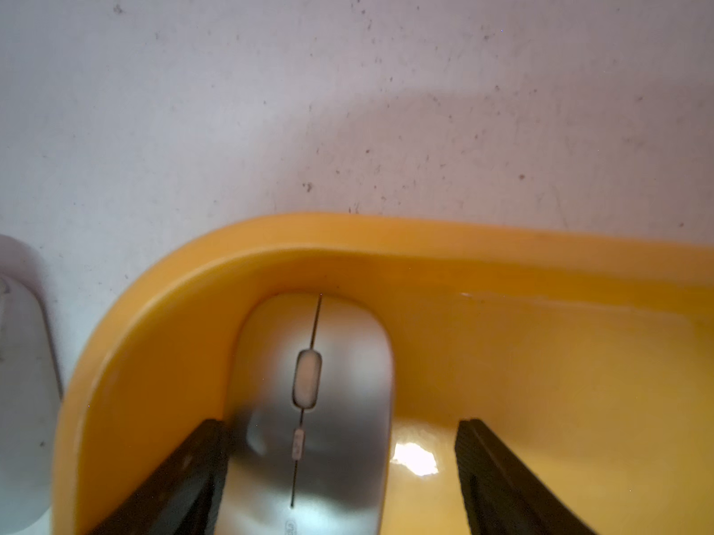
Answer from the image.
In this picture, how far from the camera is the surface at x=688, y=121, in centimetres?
The camera is 10.7cm from the surface at x=688, y=121.
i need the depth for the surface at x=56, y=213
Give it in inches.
4.9in or so.
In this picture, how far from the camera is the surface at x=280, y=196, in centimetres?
Roughly 11.9cm from the viewpoint.
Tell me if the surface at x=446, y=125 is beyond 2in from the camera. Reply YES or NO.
YES
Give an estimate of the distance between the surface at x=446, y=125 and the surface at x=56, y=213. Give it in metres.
Roughly 0.163m in a straight line.
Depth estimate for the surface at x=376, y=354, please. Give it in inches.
4.0in.
